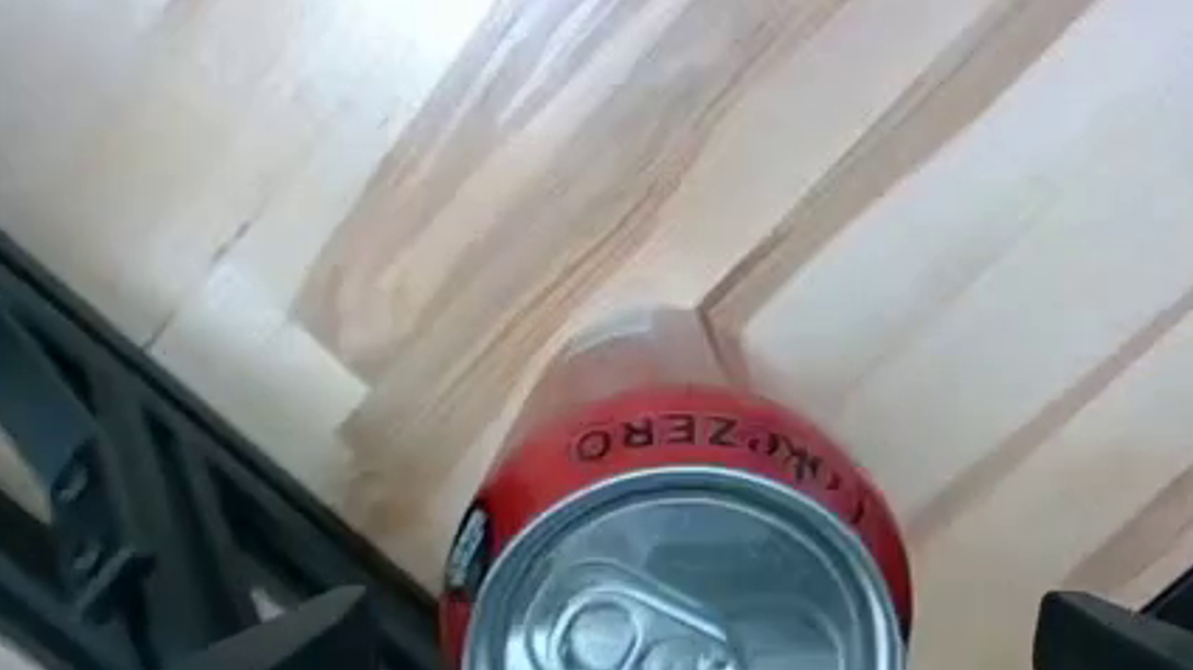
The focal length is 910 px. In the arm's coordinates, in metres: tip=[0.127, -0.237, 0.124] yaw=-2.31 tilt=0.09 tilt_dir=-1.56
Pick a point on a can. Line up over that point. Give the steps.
Can: pixel (679, 598)
Spot straight below the gripper: (702, 611)
Offset right in the picture ≈ -0.003 m
Offset up in the picture ≈ 0.002 m
Picture right, in the arm's axes = (cos(yaw), sin(yaw)) = (cos(-2.31), sin(-2.31)) = (-0.674, -0.739)
Picture up, in the arm's axes = (-sin(yaw), cos(yaw)) = (0.739, -0.674)
Move = offset right × picture right + offset up × picture up = -0.003 × (-0.674, -0.739) + 0.002 × (0.739, -0.674) = (0.004, 0.001) m
Goal = tip + move = (0.127, -0.237) + (0.004, 0.001) = (0.131, -0.236) m
Distance to move = √(0.004² + 0.001²) = 0.004 m
Already lined up (within 0.02 m)? 0.004 < 0.02, so yes
